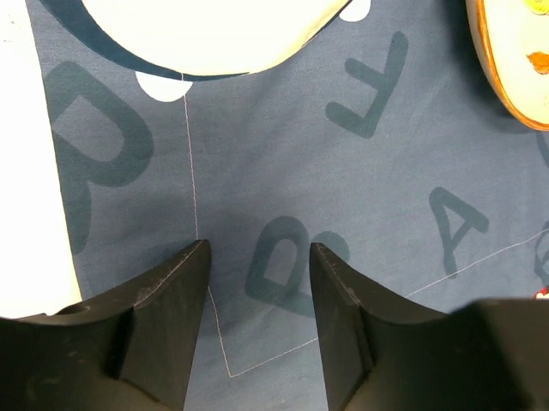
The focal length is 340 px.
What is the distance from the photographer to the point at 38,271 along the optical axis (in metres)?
0.12

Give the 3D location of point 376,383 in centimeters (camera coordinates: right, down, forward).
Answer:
(2.0, 3.3, 6.4)

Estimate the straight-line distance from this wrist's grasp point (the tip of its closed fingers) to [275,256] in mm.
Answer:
17

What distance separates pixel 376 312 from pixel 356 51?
13.8cm

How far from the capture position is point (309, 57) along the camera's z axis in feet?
0.51

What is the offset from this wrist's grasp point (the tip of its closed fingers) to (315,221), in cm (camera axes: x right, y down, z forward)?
(2.8, -1.2, 2.0)

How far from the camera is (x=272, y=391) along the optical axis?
0.18 m

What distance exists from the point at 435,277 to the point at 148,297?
0.619ft

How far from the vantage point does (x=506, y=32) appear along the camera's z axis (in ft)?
0.64

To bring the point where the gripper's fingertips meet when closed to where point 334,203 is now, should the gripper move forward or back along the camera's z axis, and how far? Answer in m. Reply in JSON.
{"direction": "forward", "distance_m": 0.023}

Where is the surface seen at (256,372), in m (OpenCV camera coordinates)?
(-0.007, 0.082, 0.170)

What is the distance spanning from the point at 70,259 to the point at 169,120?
66 mm

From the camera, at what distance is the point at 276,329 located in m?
0.17

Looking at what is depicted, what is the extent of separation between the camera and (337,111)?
0.17 metres

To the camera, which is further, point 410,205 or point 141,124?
point 410,205

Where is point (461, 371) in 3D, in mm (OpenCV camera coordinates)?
(23, 19, 40)

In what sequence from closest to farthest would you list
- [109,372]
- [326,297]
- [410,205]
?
[109,372] < [326,297] < [410,205]

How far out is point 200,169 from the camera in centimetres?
14.2

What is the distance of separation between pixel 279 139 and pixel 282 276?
67mm

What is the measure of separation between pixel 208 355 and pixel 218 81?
124 millimetres

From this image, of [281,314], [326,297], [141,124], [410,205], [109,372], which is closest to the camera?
[109,372]

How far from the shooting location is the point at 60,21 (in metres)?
0.11

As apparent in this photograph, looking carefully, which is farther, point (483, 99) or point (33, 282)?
point (483, 99)

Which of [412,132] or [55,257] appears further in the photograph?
[412,132]

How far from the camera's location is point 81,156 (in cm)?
12.4

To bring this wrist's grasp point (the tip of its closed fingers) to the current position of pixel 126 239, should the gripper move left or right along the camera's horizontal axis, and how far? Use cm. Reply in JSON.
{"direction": "left", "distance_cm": 5.3}

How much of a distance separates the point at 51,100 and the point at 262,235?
9.9 centimetres
